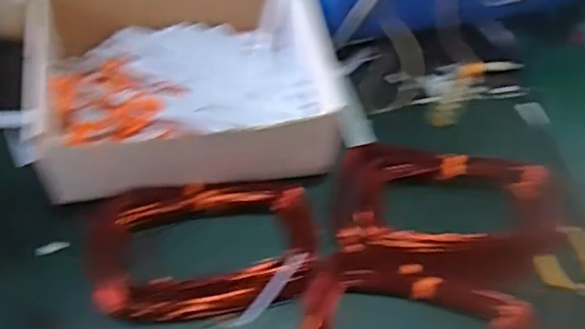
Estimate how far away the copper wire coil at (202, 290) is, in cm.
49.0
